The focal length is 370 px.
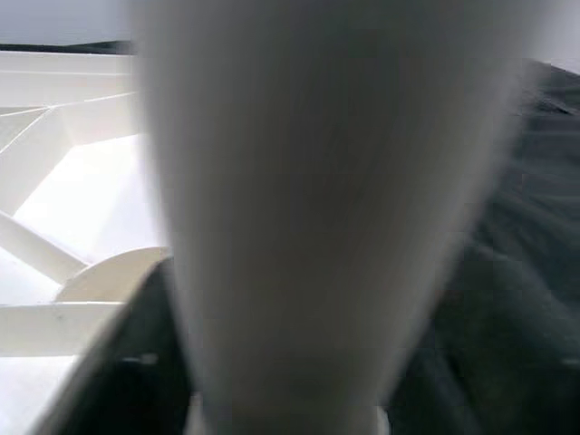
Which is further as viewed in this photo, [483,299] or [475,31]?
[483,299]

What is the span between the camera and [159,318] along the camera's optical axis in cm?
6.3

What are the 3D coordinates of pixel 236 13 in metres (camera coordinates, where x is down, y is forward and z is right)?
(-0.022, 0.042, -0.006)

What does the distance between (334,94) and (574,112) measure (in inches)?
14.68

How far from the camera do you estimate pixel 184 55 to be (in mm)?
43

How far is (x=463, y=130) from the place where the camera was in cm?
5.1

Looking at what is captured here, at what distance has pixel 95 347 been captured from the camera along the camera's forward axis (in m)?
0.061

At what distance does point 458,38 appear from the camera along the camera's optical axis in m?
0.044

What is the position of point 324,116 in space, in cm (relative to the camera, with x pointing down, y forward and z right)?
(-1.2, 4.8, 0.5)

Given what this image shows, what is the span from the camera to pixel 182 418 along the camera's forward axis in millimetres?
64

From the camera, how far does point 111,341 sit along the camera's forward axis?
0.198 ft

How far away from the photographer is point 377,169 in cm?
5.0

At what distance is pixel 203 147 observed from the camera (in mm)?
50

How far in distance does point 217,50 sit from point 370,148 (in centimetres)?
2.3

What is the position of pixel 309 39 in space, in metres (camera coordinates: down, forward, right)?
(-0.020, 0.044, 0.002)

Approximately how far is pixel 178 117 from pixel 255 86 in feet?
0.041

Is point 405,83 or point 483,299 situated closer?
point 405,83

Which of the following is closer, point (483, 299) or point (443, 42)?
point (443, 42)
